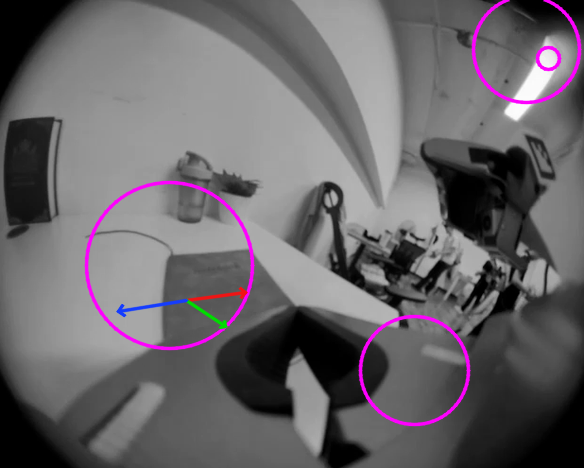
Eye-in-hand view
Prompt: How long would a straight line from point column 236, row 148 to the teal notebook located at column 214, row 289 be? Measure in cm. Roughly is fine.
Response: approximately 45 centimeters

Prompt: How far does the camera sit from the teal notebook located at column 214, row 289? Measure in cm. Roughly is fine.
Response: approximately 17 centimeters

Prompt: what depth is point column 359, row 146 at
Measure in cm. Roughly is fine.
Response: approximately 98 centimeters

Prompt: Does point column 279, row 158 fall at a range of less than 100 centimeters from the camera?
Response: yes

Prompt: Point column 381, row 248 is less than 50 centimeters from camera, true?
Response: no

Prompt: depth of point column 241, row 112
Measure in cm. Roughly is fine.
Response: approximately 37 centimeters

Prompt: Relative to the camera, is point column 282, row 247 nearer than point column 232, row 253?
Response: no

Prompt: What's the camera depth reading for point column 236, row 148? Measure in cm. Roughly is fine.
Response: approximately 42 centimeters

